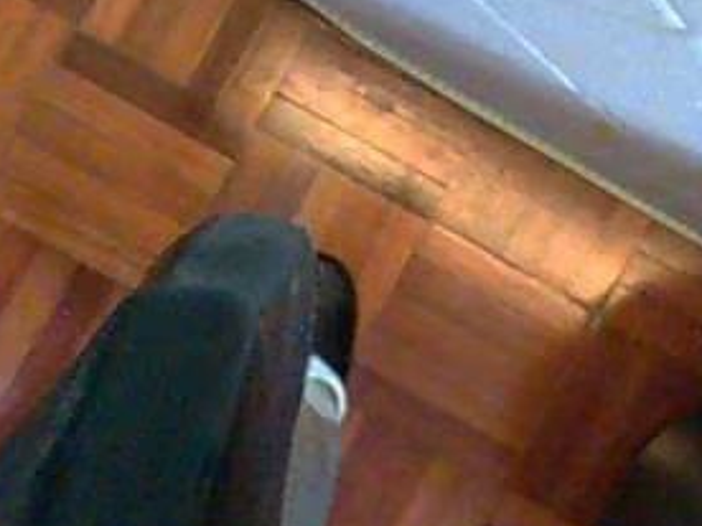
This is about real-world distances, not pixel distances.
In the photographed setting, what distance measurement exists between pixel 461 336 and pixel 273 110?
0.634ft

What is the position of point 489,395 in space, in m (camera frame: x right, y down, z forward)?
(0.091, 0.088, 0.684)

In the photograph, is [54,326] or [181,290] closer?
[181,290]

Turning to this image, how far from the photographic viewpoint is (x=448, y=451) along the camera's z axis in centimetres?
69.1

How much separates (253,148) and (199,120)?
0.039 meters

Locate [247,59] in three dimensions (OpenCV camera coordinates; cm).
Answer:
(-6.8, -13.3, 67.3)

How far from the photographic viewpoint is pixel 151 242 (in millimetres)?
688

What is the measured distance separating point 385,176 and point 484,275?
93mm

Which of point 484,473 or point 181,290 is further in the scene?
point 484,473

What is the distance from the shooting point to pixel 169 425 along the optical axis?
0.216ft

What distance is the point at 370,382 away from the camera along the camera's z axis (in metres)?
0.688

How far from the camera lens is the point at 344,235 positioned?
2.229ft

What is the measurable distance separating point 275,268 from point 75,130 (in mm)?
626

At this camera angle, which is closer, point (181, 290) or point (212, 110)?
point (181, 290)

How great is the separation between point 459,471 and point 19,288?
1.015 ft

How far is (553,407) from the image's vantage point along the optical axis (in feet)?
2.240

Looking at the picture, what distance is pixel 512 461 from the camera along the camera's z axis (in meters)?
0.689

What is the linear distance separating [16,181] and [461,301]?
0.973 feet

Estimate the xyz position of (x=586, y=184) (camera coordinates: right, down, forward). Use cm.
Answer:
(15.4, -5.2, 66.4)

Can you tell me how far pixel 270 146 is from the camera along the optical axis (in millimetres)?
678

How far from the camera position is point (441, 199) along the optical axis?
26.48 inches
